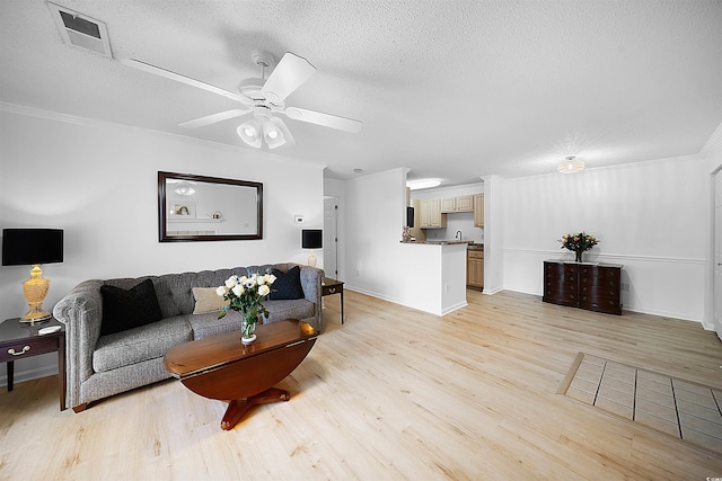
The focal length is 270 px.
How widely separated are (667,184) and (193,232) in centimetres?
655

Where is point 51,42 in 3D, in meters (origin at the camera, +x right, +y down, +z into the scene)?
(-1.75, -1.12, 1.52)

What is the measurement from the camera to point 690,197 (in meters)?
3.77

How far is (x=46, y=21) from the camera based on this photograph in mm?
1384

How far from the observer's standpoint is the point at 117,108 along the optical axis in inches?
93.0

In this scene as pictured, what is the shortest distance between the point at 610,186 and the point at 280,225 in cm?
532

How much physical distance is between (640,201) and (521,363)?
11.9ft

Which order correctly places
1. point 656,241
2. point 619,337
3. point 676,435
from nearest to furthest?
point 676,435
point 619,337
point 656,241

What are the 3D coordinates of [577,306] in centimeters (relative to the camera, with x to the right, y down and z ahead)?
(353, 109, 441)

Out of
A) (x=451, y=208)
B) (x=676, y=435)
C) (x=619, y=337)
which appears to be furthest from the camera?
(x=451, y=208)

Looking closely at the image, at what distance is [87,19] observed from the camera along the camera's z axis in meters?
1.35

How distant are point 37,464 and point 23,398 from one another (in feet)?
3.27

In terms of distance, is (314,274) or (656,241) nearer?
(314,274)

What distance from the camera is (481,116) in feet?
8.16

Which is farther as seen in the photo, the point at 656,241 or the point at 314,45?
the point at 656,241

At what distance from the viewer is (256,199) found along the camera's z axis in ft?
12.1

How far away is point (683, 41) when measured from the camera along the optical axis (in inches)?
58.0

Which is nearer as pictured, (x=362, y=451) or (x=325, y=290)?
(x=362, y=451)

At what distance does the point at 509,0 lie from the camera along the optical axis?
123 cm

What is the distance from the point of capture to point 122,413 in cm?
191

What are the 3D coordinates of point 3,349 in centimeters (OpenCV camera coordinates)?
(-236, 72, 178)

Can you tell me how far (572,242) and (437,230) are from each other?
2985mm

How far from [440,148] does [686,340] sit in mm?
3639
